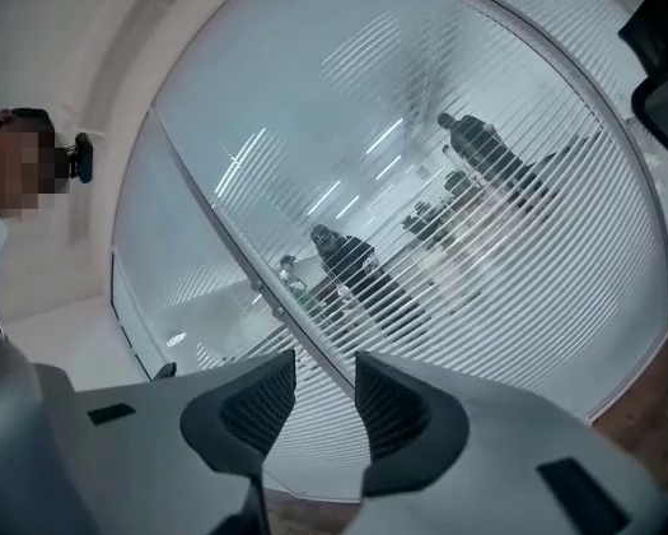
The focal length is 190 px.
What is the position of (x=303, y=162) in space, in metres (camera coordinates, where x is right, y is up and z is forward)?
(-0.071, 0.250, 0.415)

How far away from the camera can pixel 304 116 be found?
386 millimetres

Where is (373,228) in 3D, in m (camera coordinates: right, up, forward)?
(0.086, 0.083, 0.406)

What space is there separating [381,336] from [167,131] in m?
1.09

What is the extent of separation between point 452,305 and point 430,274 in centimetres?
8.7

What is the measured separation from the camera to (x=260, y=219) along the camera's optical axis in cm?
48.0

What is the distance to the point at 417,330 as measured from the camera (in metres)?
0.42

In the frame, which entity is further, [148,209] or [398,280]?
[148,209]

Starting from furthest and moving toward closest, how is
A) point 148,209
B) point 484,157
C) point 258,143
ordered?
point 148,209, point 258,143, point 484,157

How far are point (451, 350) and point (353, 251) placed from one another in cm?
33.5

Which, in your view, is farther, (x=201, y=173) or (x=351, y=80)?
(x=201, y=173)

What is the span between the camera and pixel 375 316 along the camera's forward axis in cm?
44.5

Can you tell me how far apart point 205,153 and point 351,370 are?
0.79 metres

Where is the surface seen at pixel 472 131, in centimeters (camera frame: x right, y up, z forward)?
(29.4, 27.5, 29.9)

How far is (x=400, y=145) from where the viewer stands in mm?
351

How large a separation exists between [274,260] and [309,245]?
0.365 feet

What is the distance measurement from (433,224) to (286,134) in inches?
15.97

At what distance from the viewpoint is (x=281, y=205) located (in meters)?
0.46

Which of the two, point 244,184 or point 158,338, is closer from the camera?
point 244,184

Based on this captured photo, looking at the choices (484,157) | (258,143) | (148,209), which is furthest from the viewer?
(148,209)

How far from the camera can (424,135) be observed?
330 mm

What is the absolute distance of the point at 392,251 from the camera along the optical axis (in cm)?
40.5

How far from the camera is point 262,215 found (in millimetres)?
475
